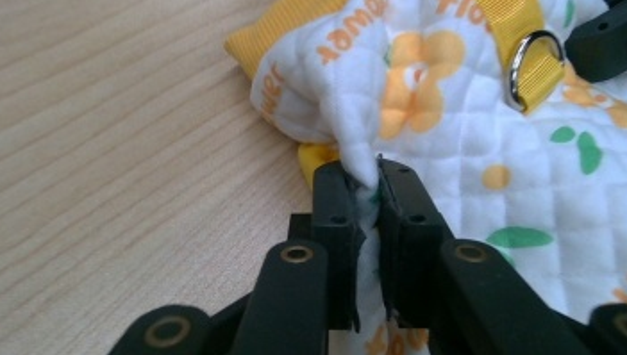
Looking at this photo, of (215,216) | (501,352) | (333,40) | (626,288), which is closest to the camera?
(501,352)

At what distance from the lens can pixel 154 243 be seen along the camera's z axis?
0.111m

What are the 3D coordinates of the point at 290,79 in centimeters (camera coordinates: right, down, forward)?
(-0.6, -2.4, 9.3)

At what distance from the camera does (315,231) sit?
74mm

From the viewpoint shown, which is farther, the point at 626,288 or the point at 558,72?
the point at 558,72

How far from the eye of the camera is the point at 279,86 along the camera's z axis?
0.316ft

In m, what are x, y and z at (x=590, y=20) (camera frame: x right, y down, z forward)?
(0.090, -0.051, 0.122)

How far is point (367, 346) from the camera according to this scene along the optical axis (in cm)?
8.4

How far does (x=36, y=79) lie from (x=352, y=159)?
110 millimetres

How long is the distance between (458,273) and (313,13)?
0.071 meters

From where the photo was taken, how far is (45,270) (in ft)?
0.339

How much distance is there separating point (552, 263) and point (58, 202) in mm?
127

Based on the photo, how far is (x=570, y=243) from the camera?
0.079 metres

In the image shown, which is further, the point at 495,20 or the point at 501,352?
the point at 495,20

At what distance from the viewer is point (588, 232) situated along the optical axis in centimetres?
7.8

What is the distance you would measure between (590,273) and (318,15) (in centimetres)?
8.3

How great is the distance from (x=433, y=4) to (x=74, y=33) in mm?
122

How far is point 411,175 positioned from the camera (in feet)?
0.282

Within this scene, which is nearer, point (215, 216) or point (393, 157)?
point (393, 157)

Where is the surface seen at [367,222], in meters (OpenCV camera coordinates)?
(0.013, 0.010, 0.090)

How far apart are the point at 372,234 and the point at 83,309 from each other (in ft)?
0.251

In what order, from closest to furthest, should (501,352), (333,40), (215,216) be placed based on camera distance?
1. (501,352)
2. (333,40)
3. (215,216)

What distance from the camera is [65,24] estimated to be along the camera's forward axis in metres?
0.138
